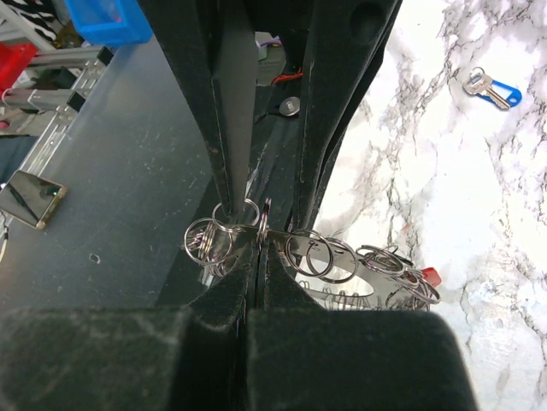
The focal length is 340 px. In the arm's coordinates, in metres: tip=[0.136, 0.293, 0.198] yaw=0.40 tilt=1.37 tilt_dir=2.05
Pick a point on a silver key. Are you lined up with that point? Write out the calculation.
Silver key: pixel (479, 85)
Where the gripper would land if lowered straight down: (342, 318)
Error right in the picture ≈ 0.167 m
Error up in the picture ≈ 0.218 m
Picture right, in the arm's axes = (cos(yaw), sin(yaw)) = (cos(0.40), sin(0.40)) = (0.921, 0.389)
Picture up, in the arm's axes = (-sin(yaw), cos(yaw)) = (-0.389, 0.921)
Move = error right × picture right + error up × picture up = 0.167 × (0.921, 0.389) + 0.218 × (-0.389, 0.921) = (0.069, 0.266) m
Target = tip + move = (0.136, 0.293) + (0.069, 0.266) = (0.205, 0.559) m
Length of the move = √(0.069² + 0.266²) = 0.275 m
Lined up (within 0.02 m)? 0.275 ≥ 0.02, so no
